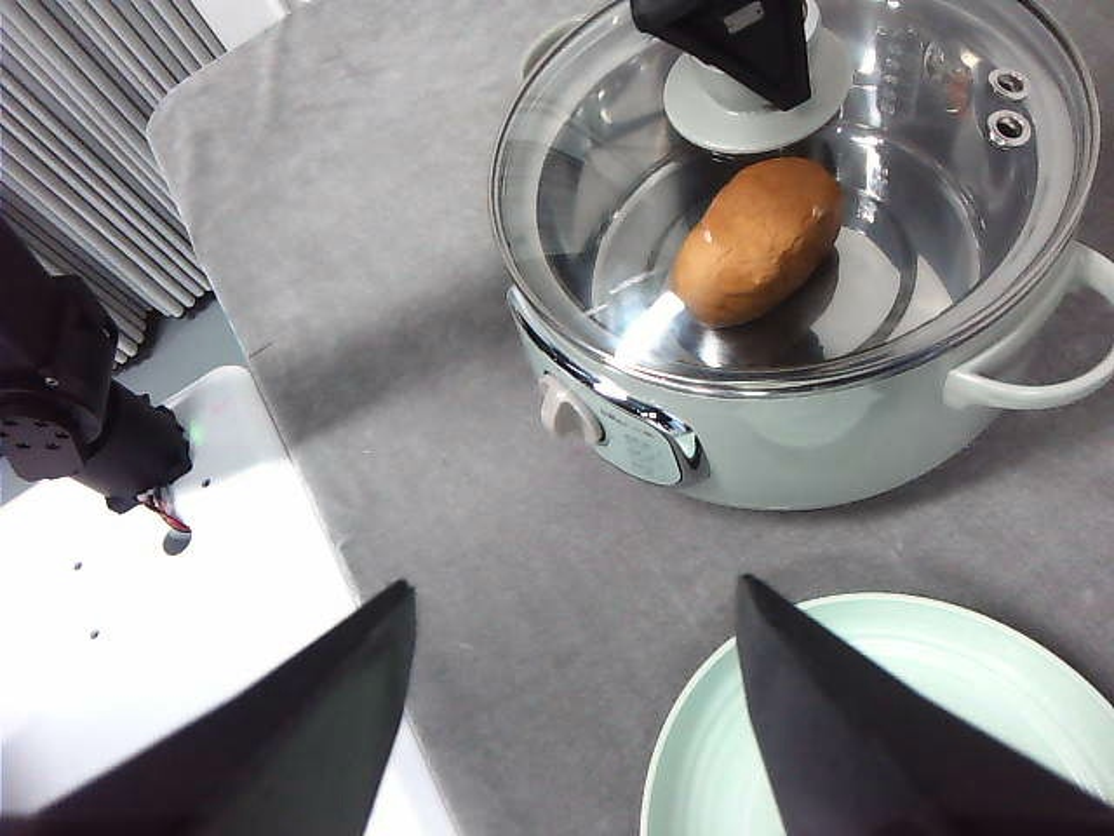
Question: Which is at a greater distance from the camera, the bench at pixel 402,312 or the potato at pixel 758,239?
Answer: bench

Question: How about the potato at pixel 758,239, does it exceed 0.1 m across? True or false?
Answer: false

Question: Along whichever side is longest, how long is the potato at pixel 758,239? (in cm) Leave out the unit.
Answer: 8.8

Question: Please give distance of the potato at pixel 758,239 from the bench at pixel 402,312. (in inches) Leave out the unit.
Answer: 10.0

